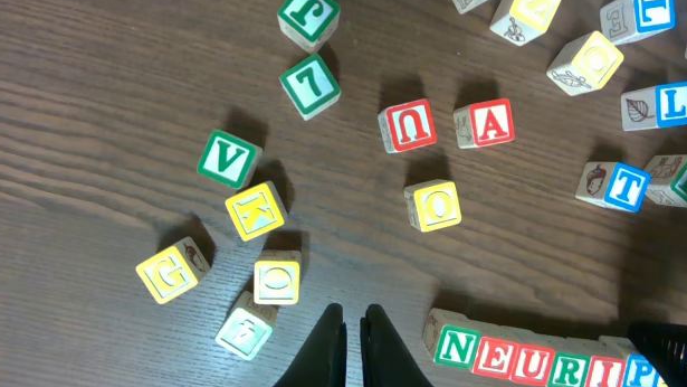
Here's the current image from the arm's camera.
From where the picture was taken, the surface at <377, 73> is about 26.6 centimeters away.
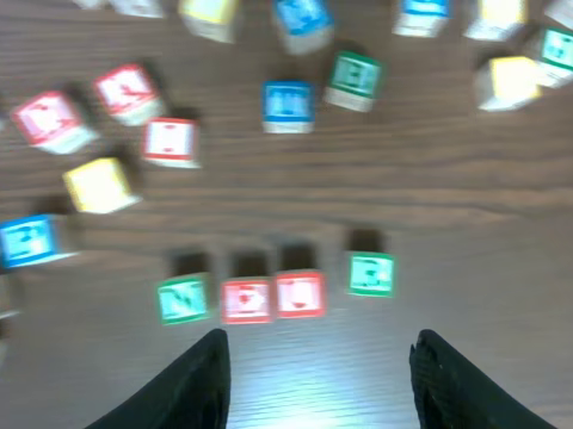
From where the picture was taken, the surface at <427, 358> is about 7.9 centimeters away.
